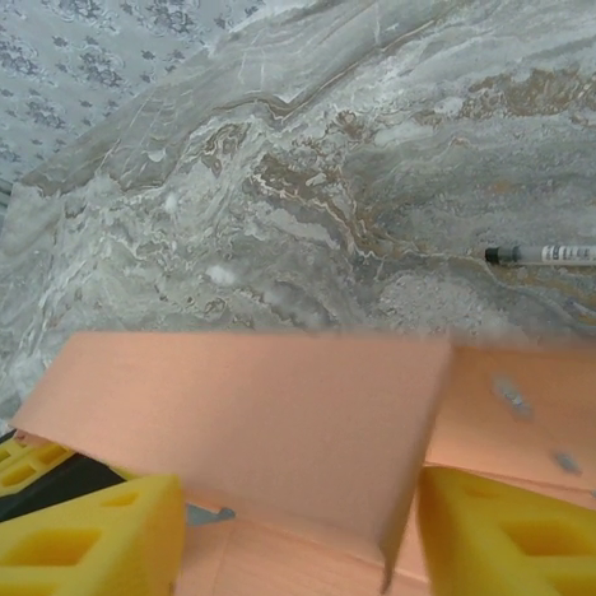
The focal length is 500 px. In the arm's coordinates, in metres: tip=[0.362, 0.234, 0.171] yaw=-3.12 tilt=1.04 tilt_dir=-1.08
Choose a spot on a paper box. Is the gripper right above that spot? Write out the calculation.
Paper box: pixel (308, 433)
Spot straight below the gripper: (300, 494)
Error right in the picture ~ 0.006 m
Error up in the picture ~ 0.010 m
Picture right, in the arm's axes = (cos(yaw), sin(yaw)) = (cos(-3.12), sin(-3.12)) = (-1.000, -0.022)
Picture up, in the arm's axes = (-sin(yaw), cos(yaw)) = (0.022, -1.000)
Move = error right * picture right + error up * picture up = 0.006 * (-1.000, -0.022) + 0.010 * (0.022, -1.000) = (-0.006, -0.010) m
Goal = tip + move = (0.362, 0.234) + (-0.006, -0.010) = (0.356, 0.224) m
Length of the move = sqrt((-0.006)**2 + (-0.010)**2) = 0.012 m
Lined up (within 0.02 m)? 0.012 < 0.02, so yes
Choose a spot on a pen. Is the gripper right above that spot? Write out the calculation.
Pen: pixel (557, 254)
Spot straight below the gripper: (300, 494)
Error right in the picture ~ 0.035 m
Error up in the picture ~ 0.104 m
Picture right, in the arm's axes = (cos(yaw), sin(yaw)) = (cos(-3.12), sin(-3.12)) = (-1.000, -0.022)
Picture up, in the arm's axes = (-sin(yaw), cos(yaw)) = (0.022, -1.000)
Move = error right * picture right + error up * picture up = 0.035 * (-1.000, -0.022) + 0.104 * (0.022, -1.000) = (-0.033, -0.105) m
Goal = tip + move = (0.362, 0.234) + (-0.033, -0.105) = (0.329, 0.129) m
Length of the move = sqrt((-0.033)**2 + (-0.105)**2) = 0.110 m
Lined up (within 0.02 m)? 0.110 >= 0.02, so no
